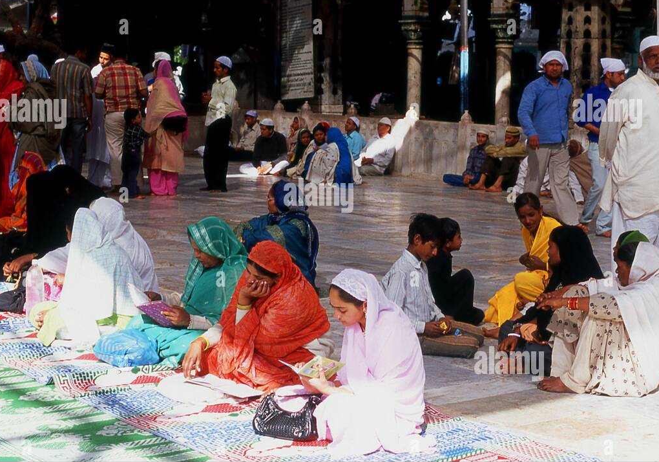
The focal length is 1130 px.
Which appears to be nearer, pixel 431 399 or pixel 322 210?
pixel 431 399

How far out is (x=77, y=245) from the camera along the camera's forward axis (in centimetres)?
631

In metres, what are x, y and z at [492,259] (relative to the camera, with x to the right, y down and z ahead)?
(1.30, 0.23, 9.00)

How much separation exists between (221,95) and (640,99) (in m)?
7.80

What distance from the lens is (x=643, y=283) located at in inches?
207

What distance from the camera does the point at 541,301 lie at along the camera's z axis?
17.5 ft

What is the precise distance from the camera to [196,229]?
5939 millimetres

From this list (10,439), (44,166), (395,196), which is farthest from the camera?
(395,196)

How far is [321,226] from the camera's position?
10.8m

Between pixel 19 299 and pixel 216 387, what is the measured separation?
235 centimetres

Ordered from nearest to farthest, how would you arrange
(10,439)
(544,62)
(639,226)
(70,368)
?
(10,439), (70,368), (639,226), (544,62)

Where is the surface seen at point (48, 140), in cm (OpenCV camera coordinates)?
(-267, -86, 1073)

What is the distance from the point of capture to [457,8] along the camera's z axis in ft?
63.8

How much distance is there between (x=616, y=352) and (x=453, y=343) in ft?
3.34

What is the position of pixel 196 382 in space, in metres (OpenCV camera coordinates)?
(-0.62, 0.70, 5.26)

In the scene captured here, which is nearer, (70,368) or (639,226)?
(70,368)

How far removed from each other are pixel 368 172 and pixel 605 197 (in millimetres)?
9287

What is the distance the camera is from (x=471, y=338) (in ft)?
19.7

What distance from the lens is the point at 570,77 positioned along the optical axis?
47.2ft

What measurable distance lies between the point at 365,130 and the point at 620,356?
40.4 ft

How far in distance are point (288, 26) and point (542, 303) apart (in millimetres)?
14184

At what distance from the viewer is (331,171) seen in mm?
14216

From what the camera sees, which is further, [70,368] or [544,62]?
[544,62]
